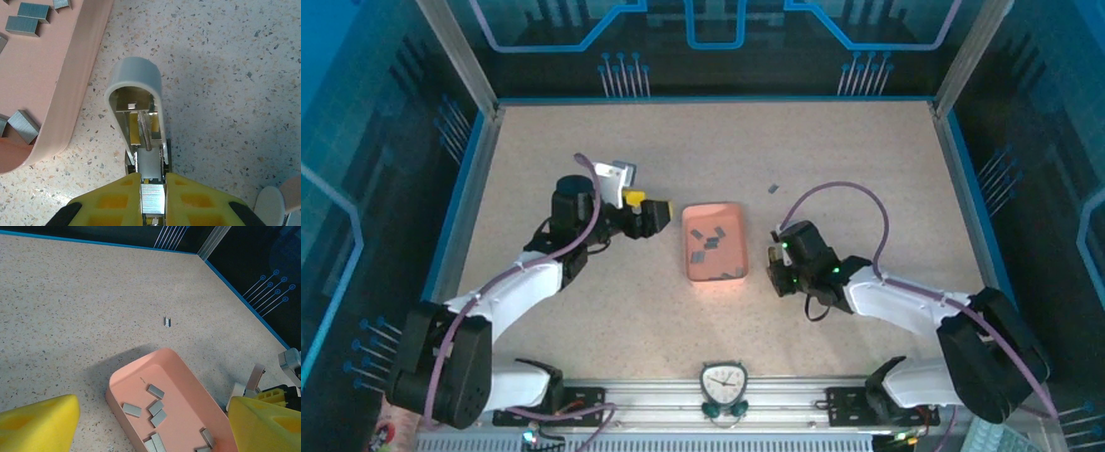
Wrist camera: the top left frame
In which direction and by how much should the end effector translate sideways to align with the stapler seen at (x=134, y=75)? Approximately 0.007 m to the left.
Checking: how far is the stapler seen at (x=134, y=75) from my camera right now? Around 0.063 m.
